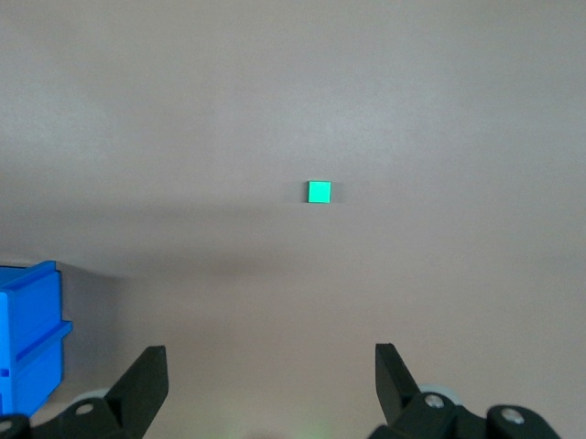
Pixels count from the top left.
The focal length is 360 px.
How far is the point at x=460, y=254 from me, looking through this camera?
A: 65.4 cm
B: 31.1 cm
A
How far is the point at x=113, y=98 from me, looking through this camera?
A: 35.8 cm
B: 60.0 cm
B
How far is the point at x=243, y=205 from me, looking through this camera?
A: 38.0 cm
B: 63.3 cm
B
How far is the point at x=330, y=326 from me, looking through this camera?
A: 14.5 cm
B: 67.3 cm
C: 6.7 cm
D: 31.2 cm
B
